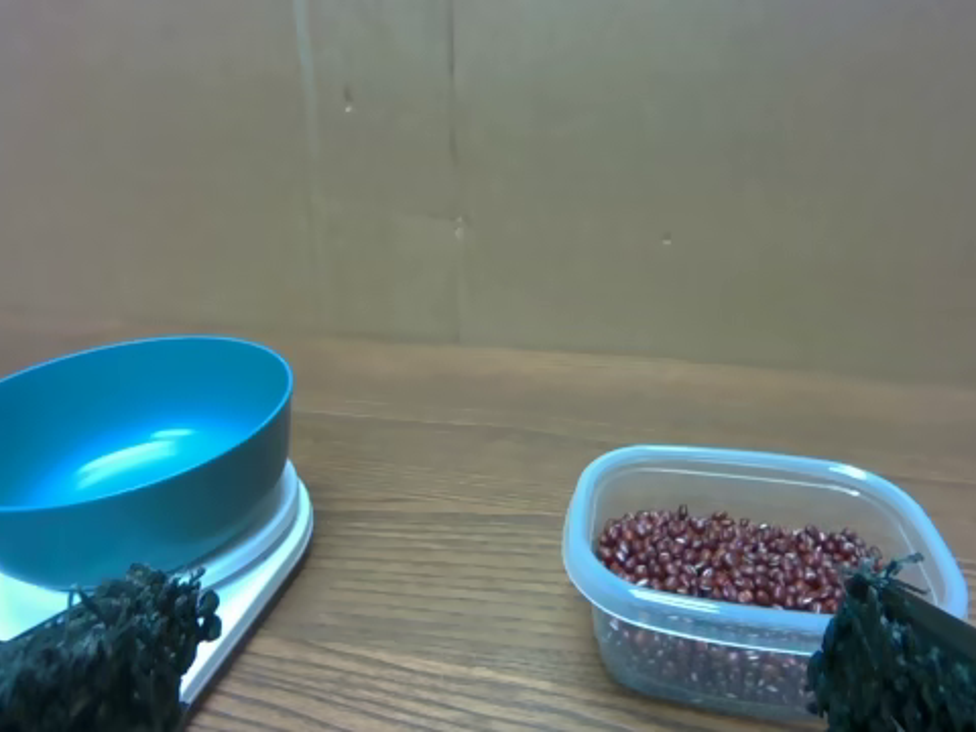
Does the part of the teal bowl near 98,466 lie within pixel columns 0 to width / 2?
Yes.
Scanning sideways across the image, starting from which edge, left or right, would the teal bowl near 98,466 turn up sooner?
Left.
